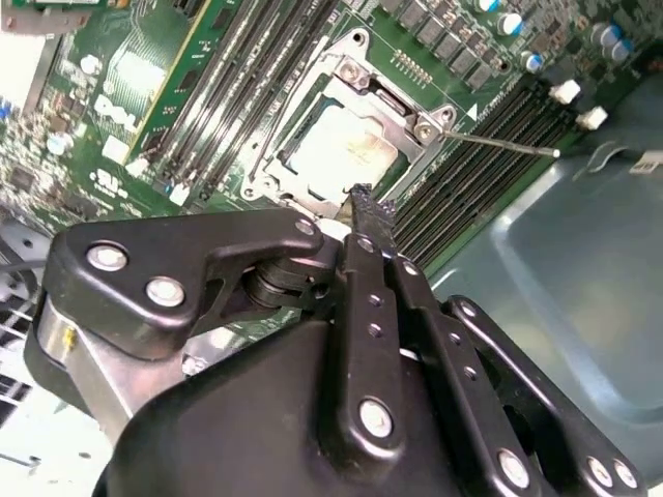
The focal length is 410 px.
| distance from camera to point [655, 366] | 5.1 inches |
| closer: point [358, 122] or point [23, 301] | point [358, 122] |
| point [395, 165] observed depth | 8.3 inches |
| depth reading for point [539, 477] | 2.6 inches |
